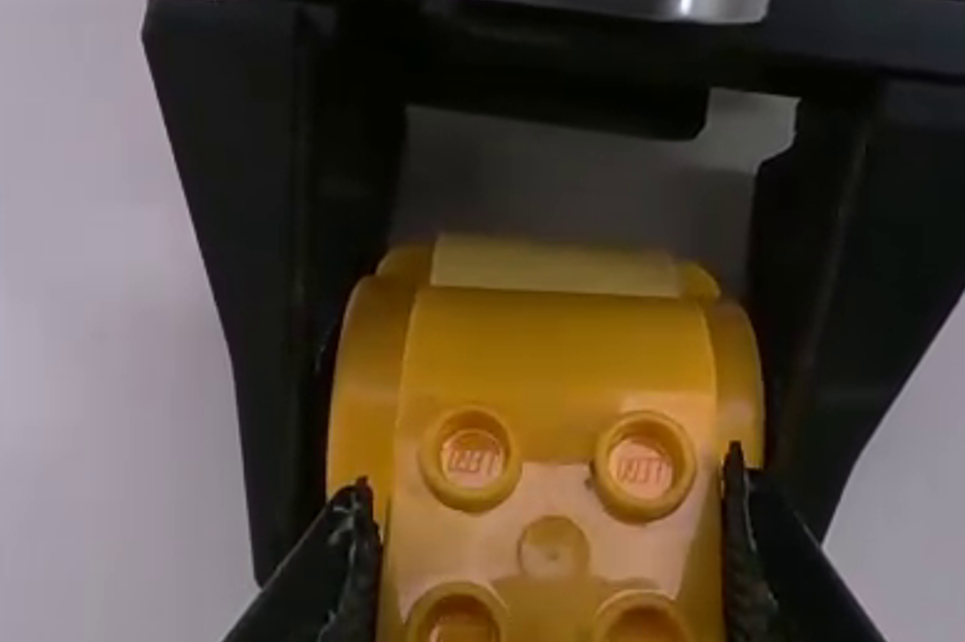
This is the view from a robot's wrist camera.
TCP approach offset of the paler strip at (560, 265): 2.8 centimeters
